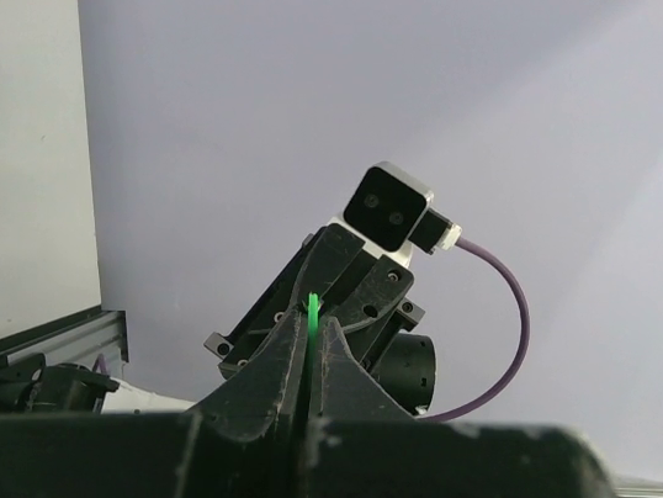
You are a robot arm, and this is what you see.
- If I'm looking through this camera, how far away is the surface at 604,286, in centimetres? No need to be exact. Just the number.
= 75
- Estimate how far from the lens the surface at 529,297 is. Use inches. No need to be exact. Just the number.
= 30
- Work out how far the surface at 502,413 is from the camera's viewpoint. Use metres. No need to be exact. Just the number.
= 0.78
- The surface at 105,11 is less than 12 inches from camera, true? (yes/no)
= No.
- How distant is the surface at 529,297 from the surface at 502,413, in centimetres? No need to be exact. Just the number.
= 20
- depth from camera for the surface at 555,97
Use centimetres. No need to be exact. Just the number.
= 73
